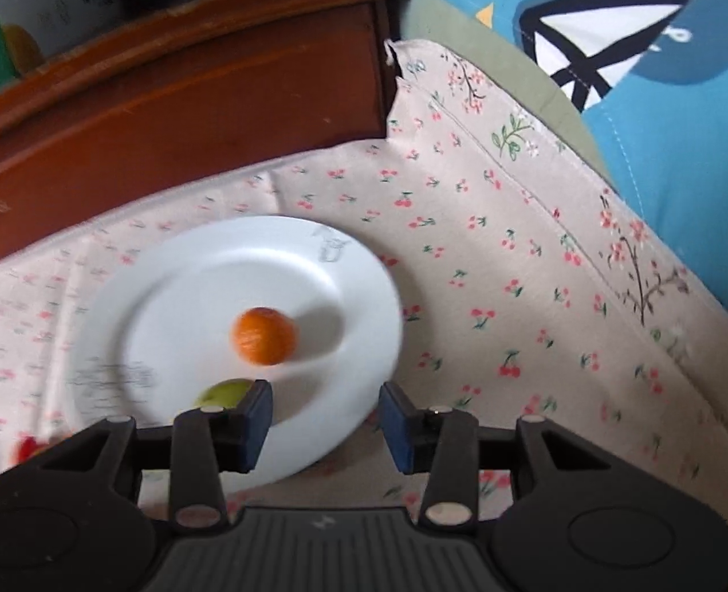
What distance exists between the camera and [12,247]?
0.315m

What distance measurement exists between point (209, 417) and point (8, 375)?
285 mm

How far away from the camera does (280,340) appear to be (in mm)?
217

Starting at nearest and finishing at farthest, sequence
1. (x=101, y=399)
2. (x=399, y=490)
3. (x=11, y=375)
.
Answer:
(x=399, y=490) < (x=101, y=399) < (x=11, y=375)

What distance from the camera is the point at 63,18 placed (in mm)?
265

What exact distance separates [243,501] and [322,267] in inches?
6.00

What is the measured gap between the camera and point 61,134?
0.267m

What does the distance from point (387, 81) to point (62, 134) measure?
0.944ft

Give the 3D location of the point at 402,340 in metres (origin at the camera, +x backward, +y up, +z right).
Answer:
(-0.240, -0.025, 0.022)

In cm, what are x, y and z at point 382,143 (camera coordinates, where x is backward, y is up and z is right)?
(-36.7, 13.7, 1.9)

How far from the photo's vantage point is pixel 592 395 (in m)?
0.200

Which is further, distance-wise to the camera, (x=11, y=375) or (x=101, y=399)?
(x=11, y=375)

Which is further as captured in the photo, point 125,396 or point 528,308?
point 528,308

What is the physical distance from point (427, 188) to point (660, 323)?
0.690 feet

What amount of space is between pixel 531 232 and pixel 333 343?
0.136 metres

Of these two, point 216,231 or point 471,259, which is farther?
point 216,231

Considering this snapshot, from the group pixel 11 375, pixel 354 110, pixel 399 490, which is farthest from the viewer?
pixel 354 110

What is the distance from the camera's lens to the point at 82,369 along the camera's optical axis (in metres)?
0.224

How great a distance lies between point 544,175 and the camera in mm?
210

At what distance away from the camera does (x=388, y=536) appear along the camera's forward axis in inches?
2.09

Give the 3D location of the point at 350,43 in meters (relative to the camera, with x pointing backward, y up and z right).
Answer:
(-0.309, 0.209, -0.007)

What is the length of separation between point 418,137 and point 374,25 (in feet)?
0.346

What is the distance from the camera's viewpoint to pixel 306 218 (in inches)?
12.59
